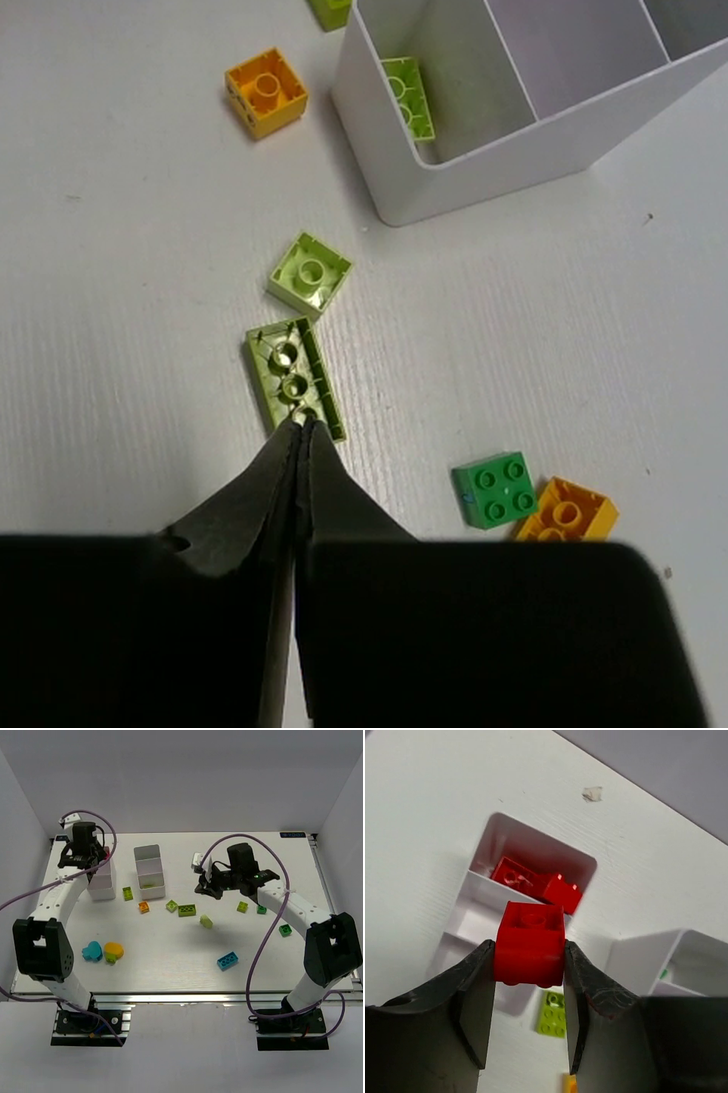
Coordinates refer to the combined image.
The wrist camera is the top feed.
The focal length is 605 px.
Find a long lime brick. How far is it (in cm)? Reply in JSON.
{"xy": [292, 374], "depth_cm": 29.2}
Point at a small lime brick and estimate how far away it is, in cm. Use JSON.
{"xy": [310, 275], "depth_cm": 31.4}
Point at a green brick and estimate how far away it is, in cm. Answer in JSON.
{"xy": [500, 489], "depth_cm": 30.2}
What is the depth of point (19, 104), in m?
0.31
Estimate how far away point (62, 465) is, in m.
0.29
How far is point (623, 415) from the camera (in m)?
0.34
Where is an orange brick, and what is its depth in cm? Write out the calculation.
Position in the image: (264, 89)
Endpoints: (235, 109), (298, 75)
Span in the image = sqrt((298 - 235)**2 + (109 - 75)**2) = 72 px
Actual span ~ 3.8 cm
Depth = focal length * actual span / span in the image = 605 * 3.8 / 72 = 31.9 cm
